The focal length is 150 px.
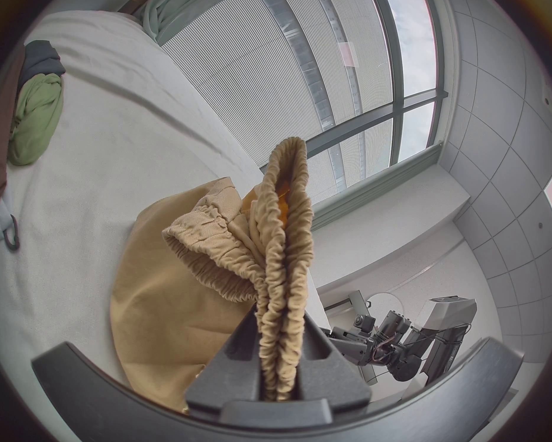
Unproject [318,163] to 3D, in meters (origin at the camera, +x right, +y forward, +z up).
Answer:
(0.432, 1.458, 0.582)

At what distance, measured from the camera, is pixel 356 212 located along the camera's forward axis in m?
1.982

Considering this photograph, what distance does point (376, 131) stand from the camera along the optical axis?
1301 millimetres

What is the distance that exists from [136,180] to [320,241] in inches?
80.80

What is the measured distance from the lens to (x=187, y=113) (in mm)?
444

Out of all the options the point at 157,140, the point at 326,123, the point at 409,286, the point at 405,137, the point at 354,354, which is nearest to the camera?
the point at 354,354

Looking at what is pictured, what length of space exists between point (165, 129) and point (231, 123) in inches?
33.89

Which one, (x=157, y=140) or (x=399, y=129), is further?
(x=399, y=129)

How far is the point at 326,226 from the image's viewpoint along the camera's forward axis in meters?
2.081

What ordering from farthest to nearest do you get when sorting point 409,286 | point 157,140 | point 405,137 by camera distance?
point 409,286
point 405,137
point 157,140

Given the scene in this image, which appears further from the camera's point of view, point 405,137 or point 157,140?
point 405,137

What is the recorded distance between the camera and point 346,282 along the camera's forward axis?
6.486 ft

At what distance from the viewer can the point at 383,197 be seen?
1895 mm

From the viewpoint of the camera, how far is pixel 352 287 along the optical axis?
2.016 metres

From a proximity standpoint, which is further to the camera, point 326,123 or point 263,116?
point 326,123

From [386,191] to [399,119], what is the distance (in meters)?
0.987

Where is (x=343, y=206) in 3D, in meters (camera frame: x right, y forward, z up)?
(0.864, 1.875, 0.189)

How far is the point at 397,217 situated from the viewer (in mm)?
1719

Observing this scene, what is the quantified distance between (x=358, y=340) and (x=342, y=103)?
1.584m

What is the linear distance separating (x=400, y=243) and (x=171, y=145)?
7.501ft

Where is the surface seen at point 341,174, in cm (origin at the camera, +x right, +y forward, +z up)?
(75.6, 166.3, 53.5)

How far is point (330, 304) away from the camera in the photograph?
2058 millimetres

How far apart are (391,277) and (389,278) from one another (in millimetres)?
29
